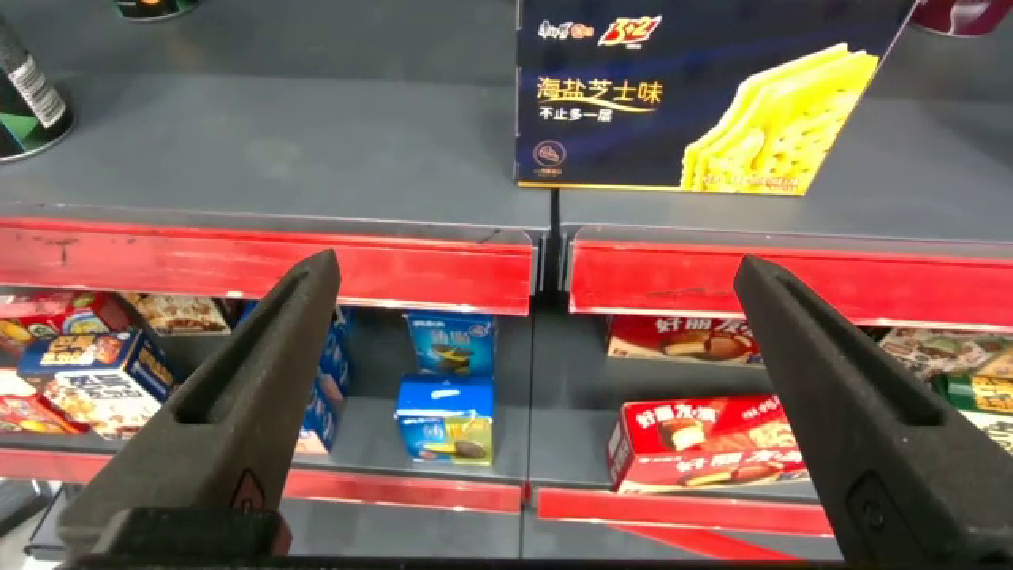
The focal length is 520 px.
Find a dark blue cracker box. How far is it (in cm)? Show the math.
Pixel: (445, 402)
Endpoints: (396, 418), (492, 421)
Size in pixels = sqrt((492 - 396)**2 + (421 - 418)**2) = 96 px
Real size ~ 9.3 cm
Depth = focal length * real size / size in pixels = 520 * 9.3 / 96 = 50.4 cm
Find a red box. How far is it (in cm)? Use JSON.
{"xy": [701, 442], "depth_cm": 48.3}
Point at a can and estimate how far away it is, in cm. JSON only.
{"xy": [37, 117], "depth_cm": 28.8}
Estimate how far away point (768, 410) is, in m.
0.497
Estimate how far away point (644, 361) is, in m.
0.647
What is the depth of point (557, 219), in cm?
26.8
